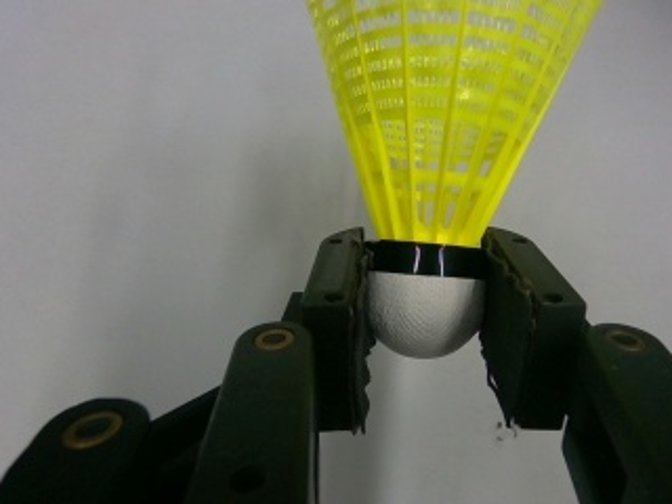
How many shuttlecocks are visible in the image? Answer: There is one shuttlecock visible.
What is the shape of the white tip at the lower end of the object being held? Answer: Rounded, like a dome
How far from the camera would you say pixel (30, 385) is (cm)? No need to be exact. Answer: 15
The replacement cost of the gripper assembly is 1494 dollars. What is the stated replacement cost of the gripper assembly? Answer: The stated replacement cost is 1494 dollars.
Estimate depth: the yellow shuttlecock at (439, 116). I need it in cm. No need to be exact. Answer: 7
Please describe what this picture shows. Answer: A black robotic gripper holds a yellow shuttlecock by its white base against a plain, light grey background.
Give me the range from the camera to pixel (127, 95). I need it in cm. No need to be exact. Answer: 18
